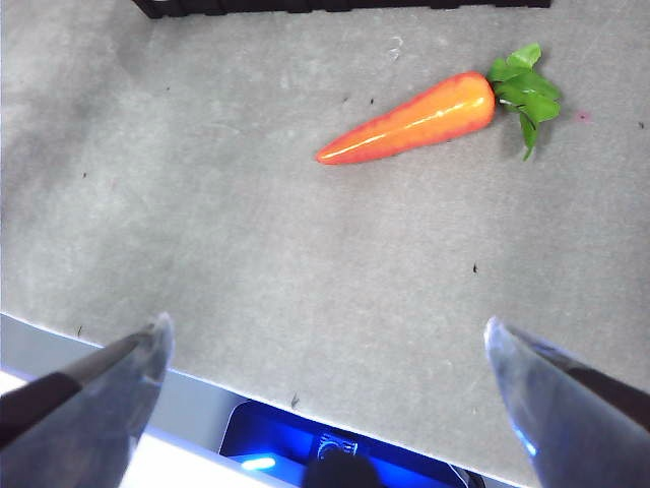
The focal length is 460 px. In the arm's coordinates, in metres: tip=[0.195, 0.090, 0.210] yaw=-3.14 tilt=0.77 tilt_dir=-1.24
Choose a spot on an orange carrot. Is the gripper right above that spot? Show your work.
Orange carrot: pixel (411, 120)
Where the gripper would land: (415, 377)
Offset right in the image: about 0.010 m
Offset up in the image: about 0.178 m
Image right, in the arm's axes = (cos(yaw), sin(yaw)) = (cos(-3.14), sin(-3.14)) = (-1.000, -0.002)
Image up, in the arm's axes = (-sin(yaw), cos(yaw)) = (0.002, -1.000)
Move = offset right * image right + offset up * image up = 0.010 * (-1.000, -0.002) + 0.178 * (0.002, -1.000) = (-0.010, -0.178) m
New position = tip + move = (0.195, 0.090) + (-0.010, -0.178) = (0.185, -0.088) m
Distance to move = sqrt((-0.010)^2 + (-0.178)^2) = 0.178 m
Lined up (within 0.02 m)? 0.178 >= 0.02, so no
